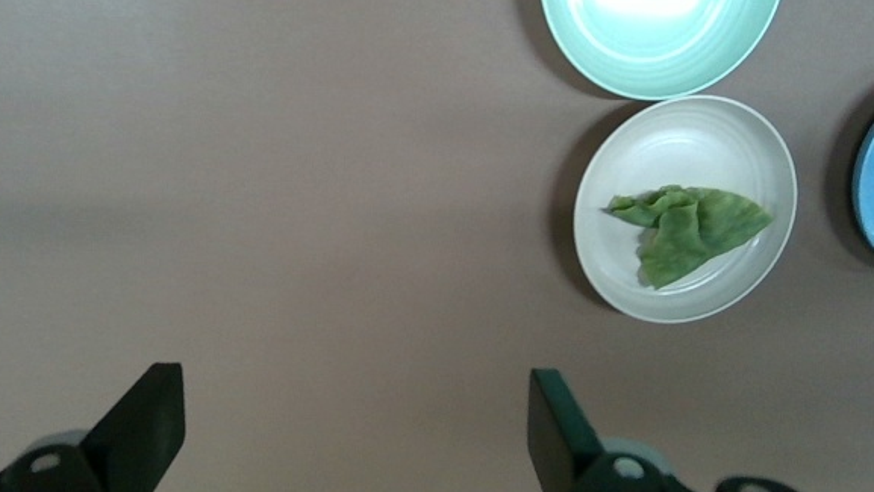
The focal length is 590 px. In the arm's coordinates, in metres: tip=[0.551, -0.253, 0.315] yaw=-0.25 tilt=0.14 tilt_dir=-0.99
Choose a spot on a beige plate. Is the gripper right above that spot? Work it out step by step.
Beige plate: at (692, 130)
Where the gripper would land: (341, 181)
Gap right in the picture ≈ 0.297 m
Gap up in the picture ≈ 0.034 m
Picture right, in the arm's axes = (cos(yaw), sin(yaw)) = (cos(-0.25), sin(-0.25)) = (0.969, -0.247)
Picture up, in the arm's axes = (-sin(yaw), cos(yaw)) = (0.247, 0.969)
Move = gap right · picture right + gap up · picture up = 0.297 · (0.969, -0.247) + 0.034 · (0.247, 0.969) = (0.296, -0.040) m
Goal = tip + move = (0.551, -0.253) + (0.296, -0.040) = (0.847, -0.293) m
Length of the move = √(0.296² + (-0.040)²) = 0.299 m
Lined up (within 0.02 m)? 0.299 ≥ 0.02, so no
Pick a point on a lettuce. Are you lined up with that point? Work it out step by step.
Lettuce: at (685, 229)
Where the gripper would land: (341, 181)
Gap right in the picture ≈ 0.287 m
Gap up in the picture ≈ -0.049 m
Picture right, in the arm's axes = (cos(yaw), sin(yaw)) = (cos(-0.25), sin(-0.25)) = (0.969, -0.247)
Picture up, in the arm's axes = (-sin(yaw), cos(yaw)) = (0.247, 0.969)
Move = gap right · picture right + gap up · picture up = 0.287 · (0.969, -0.247) + (-0.049) · (0.247, 0.969) = (0.266, -0.118) m
Goal = tip + move = (0.551, -0.253) + (0.266, -0.118) = (0.817, -0.371) m
Length of the move = √(0.266² + (-0.118)²) = 0.291 m
Lined up (within 0.02 m)? 0.291 ≥ 0.02, so no
